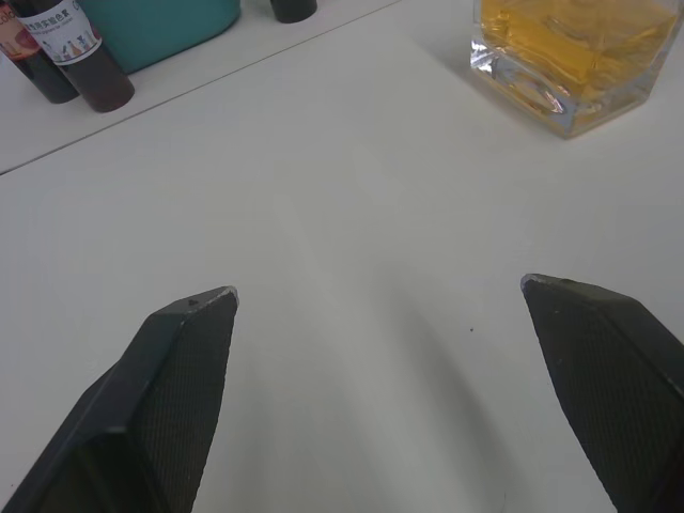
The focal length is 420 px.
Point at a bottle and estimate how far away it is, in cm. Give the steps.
Location: (58, 24)
Edges: (54, 61), (94, 29)
Size in the image = √((94 − 54)² + (61 − 29)²) = 51 px
True size ≈ 3.5 cm
Distance = focal length × true size ÷ size in the image = 420 × 3.5 ÷ 51 = 28.8 cm
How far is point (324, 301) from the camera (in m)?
0.181
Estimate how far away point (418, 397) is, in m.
0.150
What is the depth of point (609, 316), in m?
0.070
